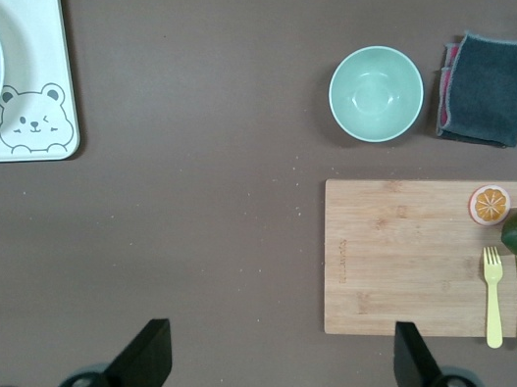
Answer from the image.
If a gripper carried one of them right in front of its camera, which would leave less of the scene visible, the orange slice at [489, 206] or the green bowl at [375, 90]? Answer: the green bowl
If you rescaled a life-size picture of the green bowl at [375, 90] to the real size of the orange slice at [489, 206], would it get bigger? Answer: no
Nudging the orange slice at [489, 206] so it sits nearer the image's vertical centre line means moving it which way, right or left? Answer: left
